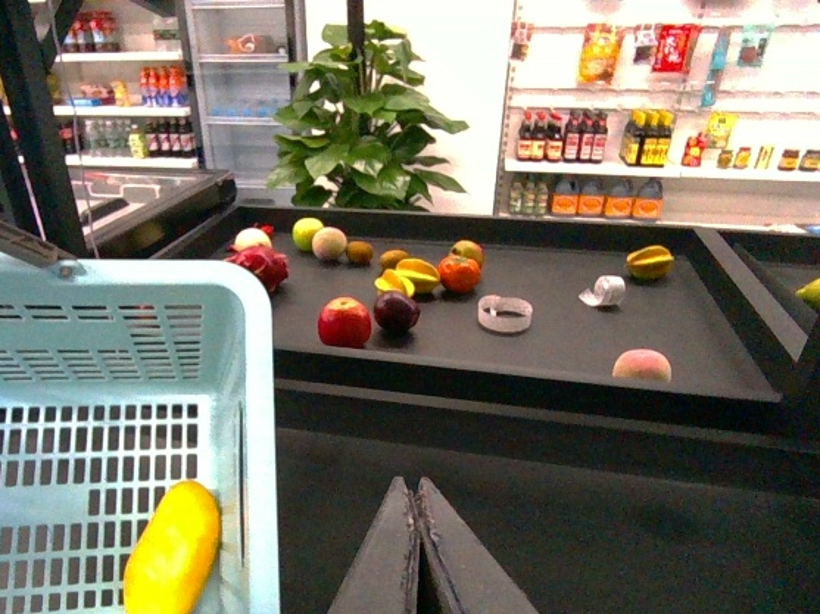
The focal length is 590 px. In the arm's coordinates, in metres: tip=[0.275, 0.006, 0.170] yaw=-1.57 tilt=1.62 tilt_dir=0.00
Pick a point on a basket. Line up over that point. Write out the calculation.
Basket: at (252, 442)
Where the gripper would land: (395, 492)
Gap right in the image ~ -0.072 m
Gap up in the image ~ 0.216 m
Image right, in the arm's axes = (cos(yaw), sin(yaw)) = (cos(-1.57), sin(-1.57)) = (0.001, -1.000)
Image up, in the arm's axes = (-sin(yaw), cos(yaw)) = (1.000, 0.001)
Move = gap right * image right + gap up * image up = -0.072 * (0.001, -1.000) + 0.216 * (1.000, 0.001) = (0.216, 0.072) m
Goal = tip + move = (0.275, 0.006) + (0.216, 0.072) = (0.491, 0.078) m
Distance to move = sqrt(0.216**2 + 0.072**2) = 0.228 m
Lined up already (within 0.02 m)? 0.228 >= 0.02, so no
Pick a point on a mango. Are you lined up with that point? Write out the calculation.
Mango: at (172, 561)
Where the gripper would land: (395, 492)
Gap right in the image ~ -0.154 m
Gap up in the image ~ 0.251 m, ignoring height (the point only appears below the landing spot because of the viewpoint)
Image right, in the arm's axes = (cos(yaw), sin(yaw)) = (cos(-1.57), sin(-1.57)) = (0.001, -1.000)
Image up, in the arm's axes = (-sin(yaw), cos(yaw)) = (1.000, 0.001)
Move = gap right * image right + gap up * image up = -0.154 * (0.001, -1.000) + 0.251 * (1.000, 0.001) = (0.251, 0.154) m
Goal = tip + move = (0.275, 0.006) + (0.251, 0.154) = (0.526, 0.160) m
Distance to move = sqrt(0.251**2 + 0.154**2) = 0.294 m
Lined up (within 0.02 m)? 0.294 >= 0.02, so no
